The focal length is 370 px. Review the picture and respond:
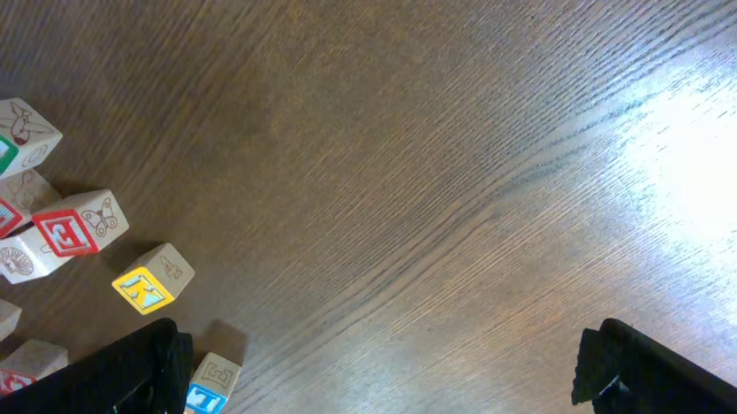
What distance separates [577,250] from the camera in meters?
0.245

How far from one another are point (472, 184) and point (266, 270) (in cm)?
15.2

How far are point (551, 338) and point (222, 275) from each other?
247mm

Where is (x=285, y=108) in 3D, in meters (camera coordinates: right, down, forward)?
(-0.046, -0.056, 0.214)

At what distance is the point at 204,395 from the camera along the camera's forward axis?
0.280m

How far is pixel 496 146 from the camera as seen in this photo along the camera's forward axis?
0.217 m

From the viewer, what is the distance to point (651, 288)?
10.03 inches

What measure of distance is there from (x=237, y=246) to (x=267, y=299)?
4.8 cm

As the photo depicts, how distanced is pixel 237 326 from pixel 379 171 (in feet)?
0.550

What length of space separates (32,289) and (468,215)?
32.8 cm

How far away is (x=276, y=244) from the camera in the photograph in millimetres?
254

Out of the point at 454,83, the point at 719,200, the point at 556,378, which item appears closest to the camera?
the point at 454,83

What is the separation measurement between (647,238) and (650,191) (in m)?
0.034

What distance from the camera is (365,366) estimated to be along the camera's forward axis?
30.0cm

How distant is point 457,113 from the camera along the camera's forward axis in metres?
0.210

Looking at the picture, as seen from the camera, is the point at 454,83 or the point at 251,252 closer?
the point at 454,83

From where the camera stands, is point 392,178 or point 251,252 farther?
point 251,252

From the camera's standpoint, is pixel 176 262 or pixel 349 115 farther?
pixel 176 262

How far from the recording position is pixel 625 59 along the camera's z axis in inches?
7.63

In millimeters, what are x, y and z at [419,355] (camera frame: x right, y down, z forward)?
(43, 118, 292)

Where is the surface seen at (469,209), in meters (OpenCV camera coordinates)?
(0.066, 0.003, 0.236)

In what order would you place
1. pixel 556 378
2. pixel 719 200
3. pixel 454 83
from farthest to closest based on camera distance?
pixel 556 378, pixel 719 200, pixel 454 83

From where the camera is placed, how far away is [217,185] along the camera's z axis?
237mm
